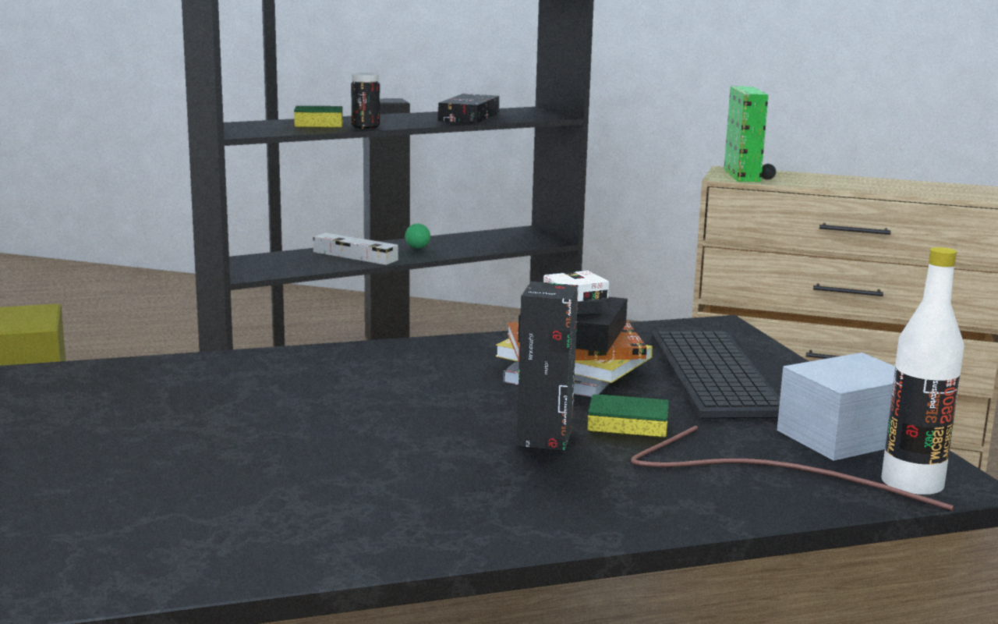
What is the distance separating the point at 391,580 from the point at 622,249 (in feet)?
10.443

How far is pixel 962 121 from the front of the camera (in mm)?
3947

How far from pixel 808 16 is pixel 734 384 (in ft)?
8.177

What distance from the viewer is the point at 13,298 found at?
4.524m

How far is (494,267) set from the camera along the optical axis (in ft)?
14.893

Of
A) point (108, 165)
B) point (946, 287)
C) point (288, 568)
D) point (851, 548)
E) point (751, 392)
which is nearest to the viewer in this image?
point (288, 568)

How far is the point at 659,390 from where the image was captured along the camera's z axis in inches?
72.78

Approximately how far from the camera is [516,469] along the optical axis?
1.562 metres

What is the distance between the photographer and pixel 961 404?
2.957 metres

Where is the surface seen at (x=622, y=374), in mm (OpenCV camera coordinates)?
(186, 93, 1855)

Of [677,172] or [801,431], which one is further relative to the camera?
[677,172]

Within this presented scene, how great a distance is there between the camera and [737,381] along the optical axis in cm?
184.4

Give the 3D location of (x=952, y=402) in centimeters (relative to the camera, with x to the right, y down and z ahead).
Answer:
(55.1, 11.0, 149.5)

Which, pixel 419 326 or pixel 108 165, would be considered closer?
pixel 419 326

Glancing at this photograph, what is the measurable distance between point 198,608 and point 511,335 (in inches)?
32.34

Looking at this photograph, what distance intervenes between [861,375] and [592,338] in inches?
15.58

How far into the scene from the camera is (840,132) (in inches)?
159.95
